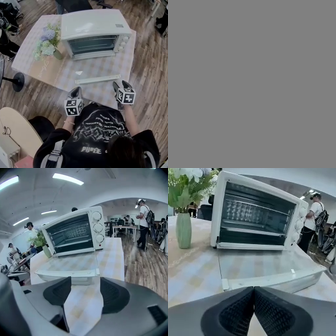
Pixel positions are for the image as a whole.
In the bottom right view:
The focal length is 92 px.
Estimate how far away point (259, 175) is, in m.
3.178
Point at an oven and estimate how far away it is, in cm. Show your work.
Pixel: (255, 212)
Edge pixels: (253, 249), (264, 182)
Size in pixels = √((264 − 253)² + (249 − 182)²) = 68 px
Physical size ≈ 26.7 cm
Depth = focal length × physical size / size in pixels = 92 × 26.7 / 68 = 36.1 cm
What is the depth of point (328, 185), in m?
2.710
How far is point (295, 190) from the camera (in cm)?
365.5
